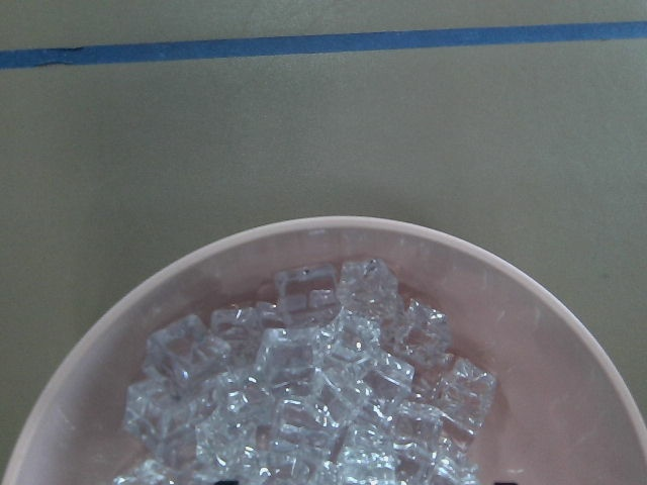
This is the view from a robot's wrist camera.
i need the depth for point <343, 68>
Point <343, 68> has a depth from the camera of 25.6 centimetres.
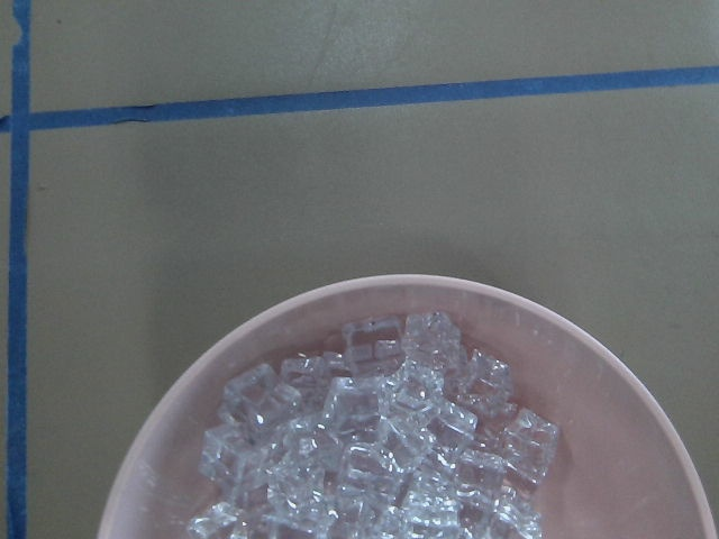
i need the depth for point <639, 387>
Point <639, 387> has a depth from the camera of 17.4 centimetres.
